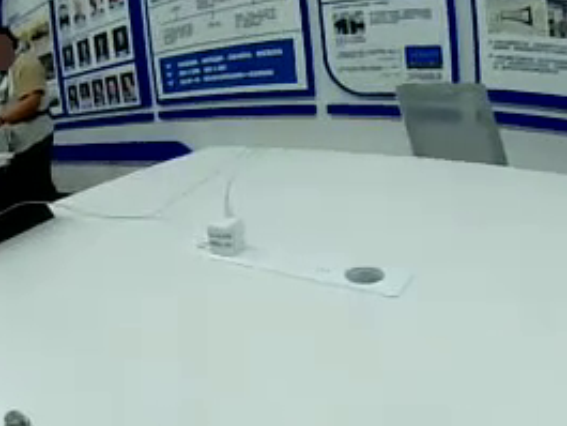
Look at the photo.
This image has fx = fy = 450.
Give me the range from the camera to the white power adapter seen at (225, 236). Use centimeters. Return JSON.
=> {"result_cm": 51.8}
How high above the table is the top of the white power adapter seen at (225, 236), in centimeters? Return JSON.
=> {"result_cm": 4.0}
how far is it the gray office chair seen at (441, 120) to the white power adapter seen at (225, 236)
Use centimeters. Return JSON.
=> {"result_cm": 105.8}
